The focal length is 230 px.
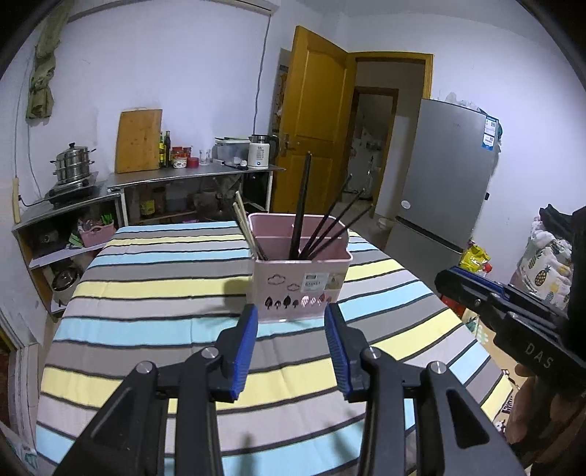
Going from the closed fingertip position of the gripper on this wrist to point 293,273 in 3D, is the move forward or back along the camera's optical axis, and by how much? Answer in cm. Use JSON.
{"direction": "forward", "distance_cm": 17.3}

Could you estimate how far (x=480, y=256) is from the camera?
41.15 inches

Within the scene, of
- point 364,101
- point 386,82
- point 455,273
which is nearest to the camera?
point 455,273

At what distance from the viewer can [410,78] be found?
80.38 inches

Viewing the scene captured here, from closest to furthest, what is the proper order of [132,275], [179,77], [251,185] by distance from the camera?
1. [132,275]
2. [179,77]
3. [251,185]

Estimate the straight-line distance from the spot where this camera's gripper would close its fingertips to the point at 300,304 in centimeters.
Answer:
21.5

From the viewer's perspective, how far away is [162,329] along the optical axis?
0.917 ft

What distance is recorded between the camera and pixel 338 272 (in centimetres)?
32.3

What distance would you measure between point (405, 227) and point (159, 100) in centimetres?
183.6

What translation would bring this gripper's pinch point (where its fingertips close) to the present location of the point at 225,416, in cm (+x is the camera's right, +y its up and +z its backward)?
(-7.1, -14.9, -6.4)

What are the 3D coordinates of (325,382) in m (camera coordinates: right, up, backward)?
(0.046, -0.168, -0.254)

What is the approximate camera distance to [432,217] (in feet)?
3.546

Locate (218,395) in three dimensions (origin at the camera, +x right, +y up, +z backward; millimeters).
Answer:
(-24, -48, -62)

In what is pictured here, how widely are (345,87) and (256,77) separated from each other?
0.831 meters

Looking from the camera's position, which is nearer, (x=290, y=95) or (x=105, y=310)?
(x=105, y=310)

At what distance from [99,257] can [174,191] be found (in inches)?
46.42

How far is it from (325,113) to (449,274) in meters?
1.989

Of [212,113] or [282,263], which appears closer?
[282,263]

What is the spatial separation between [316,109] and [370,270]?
166.0cm

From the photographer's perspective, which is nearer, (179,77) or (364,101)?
(179,77)

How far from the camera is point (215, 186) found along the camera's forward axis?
156.6 cm

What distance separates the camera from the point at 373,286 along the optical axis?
1.449 feet

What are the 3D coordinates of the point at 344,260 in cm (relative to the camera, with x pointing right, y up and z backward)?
(7.7, -1.2, -31.6)

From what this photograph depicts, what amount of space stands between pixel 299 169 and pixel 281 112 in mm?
509

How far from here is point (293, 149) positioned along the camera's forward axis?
1.648 meters

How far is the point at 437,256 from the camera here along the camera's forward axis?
109.0 cm

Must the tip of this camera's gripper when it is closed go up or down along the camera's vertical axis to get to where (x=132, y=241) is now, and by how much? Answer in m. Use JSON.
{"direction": "up", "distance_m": 0.060}
